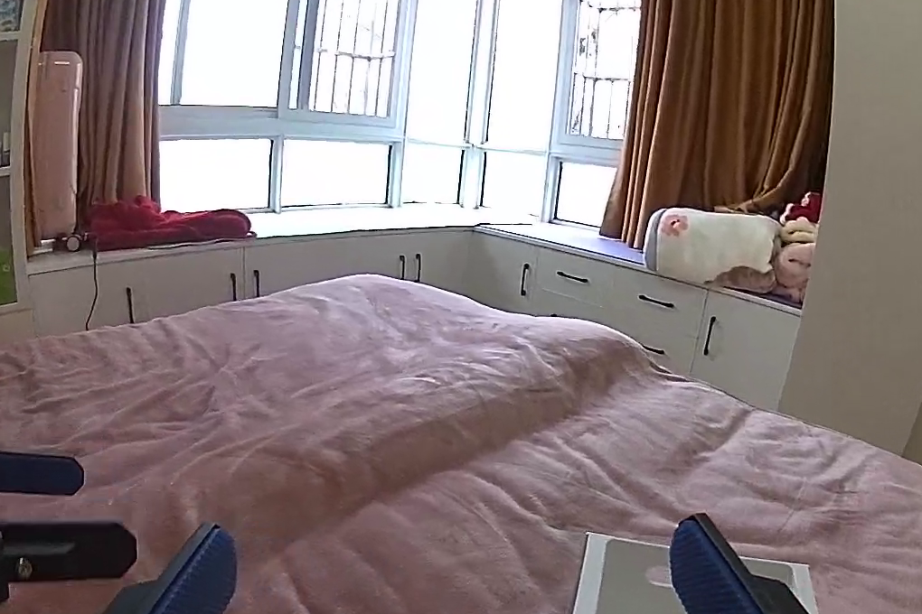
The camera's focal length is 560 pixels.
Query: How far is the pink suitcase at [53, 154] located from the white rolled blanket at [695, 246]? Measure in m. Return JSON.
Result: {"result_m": 1.997}
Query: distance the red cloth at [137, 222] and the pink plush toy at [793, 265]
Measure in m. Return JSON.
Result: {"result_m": 2.022}
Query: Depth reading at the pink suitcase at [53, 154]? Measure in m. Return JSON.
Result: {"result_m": 1.227}
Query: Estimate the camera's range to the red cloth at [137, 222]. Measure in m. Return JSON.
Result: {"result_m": 1.481}
